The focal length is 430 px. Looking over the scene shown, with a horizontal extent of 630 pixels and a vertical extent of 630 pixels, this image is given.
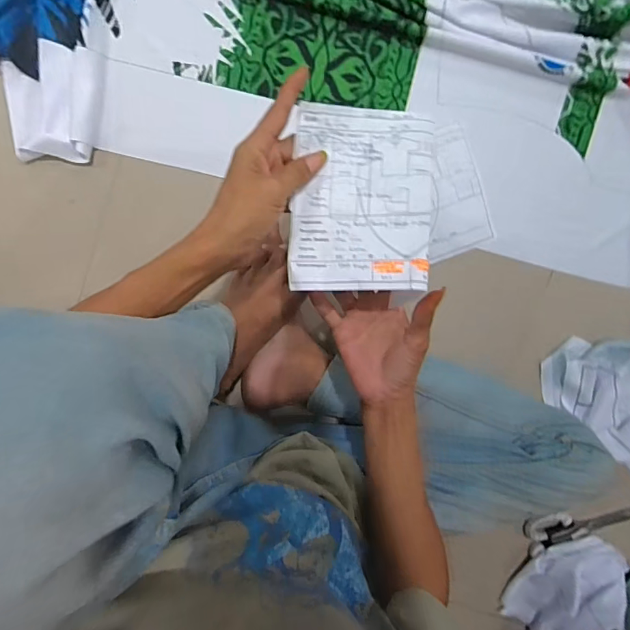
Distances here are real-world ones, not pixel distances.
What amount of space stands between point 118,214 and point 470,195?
46.7 centimetres

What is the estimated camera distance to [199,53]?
1.790ft

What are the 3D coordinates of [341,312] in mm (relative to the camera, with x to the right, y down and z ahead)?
(27, -2, 431)

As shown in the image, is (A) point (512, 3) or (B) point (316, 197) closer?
(B) point (316, 197)

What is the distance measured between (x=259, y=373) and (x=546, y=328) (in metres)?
0.402

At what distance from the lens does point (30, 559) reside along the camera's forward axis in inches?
4.67

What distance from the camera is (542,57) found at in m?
0.538

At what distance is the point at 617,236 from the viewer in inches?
23.26

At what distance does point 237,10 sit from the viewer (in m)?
0.541

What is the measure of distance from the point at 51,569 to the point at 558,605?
0.798 metres

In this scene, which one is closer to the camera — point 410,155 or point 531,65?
point 410,155

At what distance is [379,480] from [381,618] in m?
0.121

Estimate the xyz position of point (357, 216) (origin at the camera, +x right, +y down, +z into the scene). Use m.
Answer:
(0.037, -0.085, 0.368)

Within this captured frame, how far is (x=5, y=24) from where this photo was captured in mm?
517

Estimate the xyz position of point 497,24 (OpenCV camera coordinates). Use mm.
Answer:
(227, -361, 537)

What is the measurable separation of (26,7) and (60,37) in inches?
1.74

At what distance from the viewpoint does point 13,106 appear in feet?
1.771

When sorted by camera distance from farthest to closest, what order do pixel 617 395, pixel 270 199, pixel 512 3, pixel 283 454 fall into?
1. pixel 617 395
2. pixel 512 3
3. pixel 283 454
4. pixel 270 199

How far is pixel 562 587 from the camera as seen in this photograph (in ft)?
2.116

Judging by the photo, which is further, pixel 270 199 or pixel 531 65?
pixel 531 65

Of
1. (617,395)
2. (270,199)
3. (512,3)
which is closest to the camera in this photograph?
(270,199)

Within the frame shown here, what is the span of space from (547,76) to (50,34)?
0.619 m

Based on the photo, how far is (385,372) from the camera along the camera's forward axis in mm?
414
